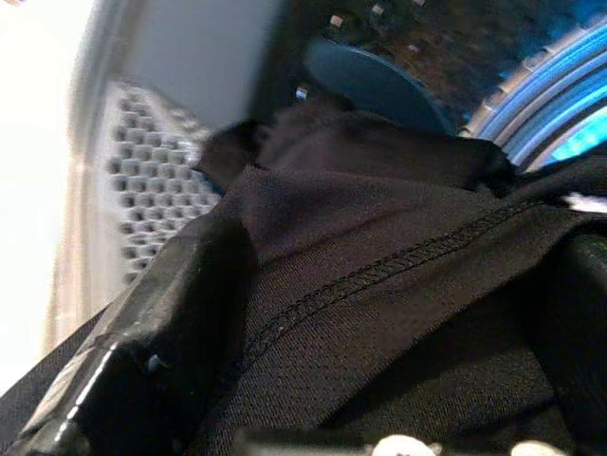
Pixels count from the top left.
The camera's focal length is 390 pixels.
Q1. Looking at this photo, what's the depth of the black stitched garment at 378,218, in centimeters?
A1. Around 9.0cm

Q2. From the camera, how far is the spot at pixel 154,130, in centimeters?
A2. Around 16.7cm

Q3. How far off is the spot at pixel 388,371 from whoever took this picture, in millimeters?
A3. Around 74mm

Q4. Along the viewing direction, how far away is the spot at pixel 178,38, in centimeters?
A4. Around 16.6cm

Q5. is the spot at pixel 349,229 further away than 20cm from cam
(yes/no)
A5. No

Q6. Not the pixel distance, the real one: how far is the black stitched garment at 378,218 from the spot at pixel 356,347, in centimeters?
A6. Around 3.1cm

